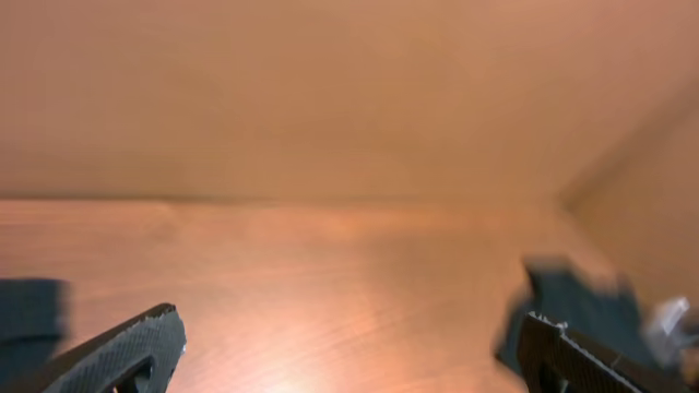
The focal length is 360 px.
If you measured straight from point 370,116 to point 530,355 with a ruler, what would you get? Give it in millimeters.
540 millimeters
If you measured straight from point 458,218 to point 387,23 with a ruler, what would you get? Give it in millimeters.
554 millimeters
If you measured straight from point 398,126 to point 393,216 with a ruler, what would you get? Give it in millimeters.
246 millimeters
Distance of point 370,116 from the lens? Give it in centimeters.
59.9 centimeters
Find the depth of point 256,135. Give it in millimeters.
561 millimeters
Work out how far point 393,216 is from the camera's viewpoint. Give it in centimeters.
81.1 centimeters
